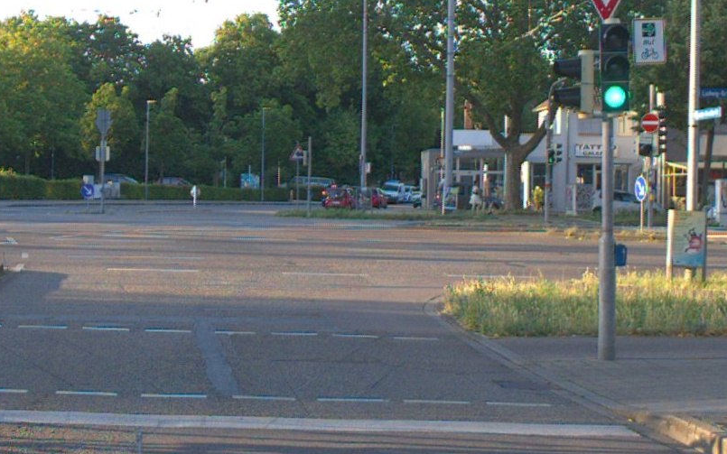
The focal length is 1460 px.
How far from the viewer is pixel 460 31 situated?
75768 mm

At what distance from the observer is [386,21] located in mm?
67925

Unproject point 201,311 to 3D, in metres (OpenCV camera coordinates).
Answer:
(-1.97, 1.00, 17.79)

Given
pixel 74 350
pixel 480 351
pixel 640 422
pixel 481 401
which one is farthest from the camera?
pixel 480 351

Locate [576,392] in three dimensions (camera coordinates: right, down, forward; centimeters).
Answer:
(178, 132, 1254)

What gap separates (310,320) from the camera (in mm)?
17158

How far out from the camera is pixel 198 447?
9006 mm

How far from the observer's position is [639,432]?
10203 millimetres

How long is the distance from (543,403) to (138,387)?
319 cm

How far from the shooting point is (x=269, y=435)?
31.6ft

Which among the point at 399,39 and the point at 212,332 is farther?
the point at 399,39

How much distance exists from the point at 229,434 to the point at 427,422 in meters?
1.49

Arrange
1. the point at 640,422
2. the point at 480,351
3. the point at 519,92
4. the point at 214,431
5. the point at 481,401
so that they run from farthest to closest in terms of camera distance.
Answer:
1. the point at 519,92
2. the point at 480,351
3. the point at 481,401
4. the point at 640,422
5. the point at 214,431

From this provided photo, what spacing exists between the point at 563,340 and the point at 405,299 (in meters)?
5.13

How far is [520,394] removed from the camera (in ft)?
39.6

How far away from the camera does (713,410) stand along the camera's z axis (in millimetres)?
10721

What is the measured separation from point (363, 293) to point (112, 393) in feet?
34.4

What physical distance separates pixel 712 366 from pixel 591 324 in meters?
3.33

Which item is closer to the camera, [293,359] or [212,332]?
[293,359]

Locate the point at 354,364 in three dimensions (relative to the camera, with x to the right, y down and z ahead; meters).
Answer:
(-0.09, 1.22, 13.72)

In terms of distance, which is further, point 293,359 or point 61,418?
point 293,359

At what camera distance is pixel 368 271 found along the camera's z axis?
85.9 ft

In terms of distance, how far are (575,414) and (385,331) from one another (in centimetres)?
569
